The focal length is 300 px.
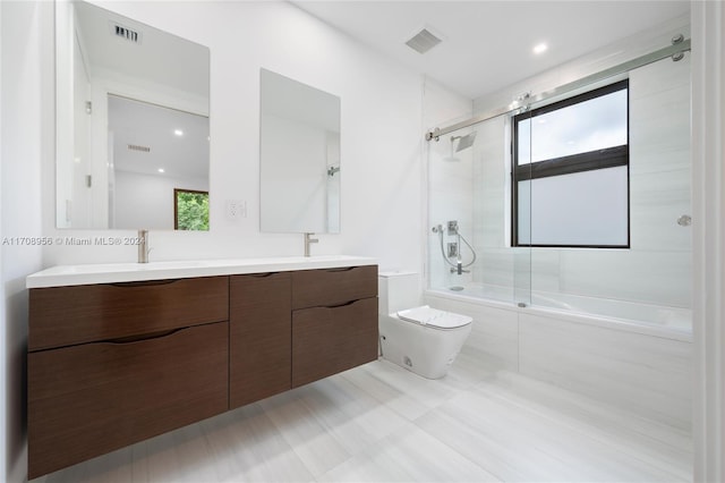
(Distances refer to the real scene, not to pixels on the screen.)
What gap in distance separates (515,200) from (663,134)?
106 cm

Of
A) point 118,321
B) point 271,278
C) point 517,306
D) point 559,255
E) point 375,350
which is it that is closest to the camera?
point 118,321

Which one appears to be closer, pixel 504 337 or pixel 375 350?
pixel 375 350

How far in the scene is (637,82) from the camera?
2.35 m

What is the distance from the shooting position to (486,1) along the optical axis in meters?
2.04

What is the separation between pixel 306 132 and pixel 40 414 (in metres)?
1.88

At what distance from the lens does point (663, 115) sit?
2254 mm

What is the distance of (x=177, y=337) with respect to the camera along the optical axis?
1.21 meters

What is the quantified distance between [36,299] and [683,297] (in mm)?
3443

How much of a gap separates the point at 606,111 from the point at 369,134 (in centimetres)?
202

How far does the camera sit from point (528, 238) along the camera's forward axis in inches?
102

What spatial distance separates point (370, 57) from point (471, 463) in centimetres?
276

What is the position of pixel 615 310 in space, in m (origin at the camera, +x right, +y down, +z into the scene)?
(1.72, 0.47, 2.07)

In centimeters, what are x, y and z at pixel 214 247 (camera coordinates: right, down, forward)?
(-83, 4, 172)

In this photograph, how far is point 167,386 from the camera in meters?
1.19

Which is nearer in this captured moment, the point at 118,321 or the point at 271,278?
the point at 118,321

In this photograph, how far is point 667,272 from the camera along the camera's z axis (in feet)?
7.17

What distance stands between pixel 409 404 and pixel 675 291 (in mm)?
2041

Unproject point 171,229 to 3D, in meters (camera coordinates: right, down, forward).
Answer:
(-1.01, -0.06, 1.61)

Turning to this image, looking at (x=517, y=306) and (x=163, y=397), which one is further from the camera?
(x=517, y=306)

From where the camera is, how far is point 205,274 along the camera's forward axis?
129 centimetres

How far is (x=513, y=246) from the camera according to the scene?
2633 millimetres

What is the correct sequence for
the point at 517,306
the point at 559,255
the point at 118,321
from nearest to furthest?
the point at 118,321 → the point at 517,306 → the point at 559,255
